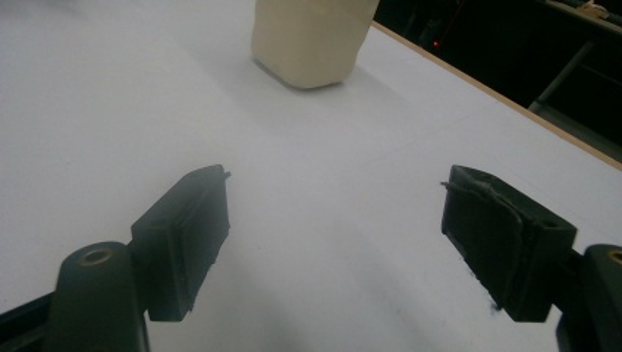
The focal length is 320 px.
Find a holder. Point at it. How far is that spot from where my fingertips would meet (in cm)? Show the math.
Where the fingertips would meet: pixel (335, 194), depth ≈ 11.2 cm
Holder: pixel (311, 40), depth ≈ 24.6 cm
Forward = object depth − fingertip depth = 24.6 − 11.2 = 13.4 cm
Right of the fingertips ≈ -0.8 cm
Down from the fingertips ≈ -11.1 cm
Distance = √(forward² + right² + down²) = √(13.4² + (-0.8)² + (-11.1)²) = 17.4 cm
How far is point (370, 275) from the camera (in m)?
0.161
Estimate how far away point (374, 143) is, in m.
0.253
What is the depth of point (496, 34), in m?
1.484
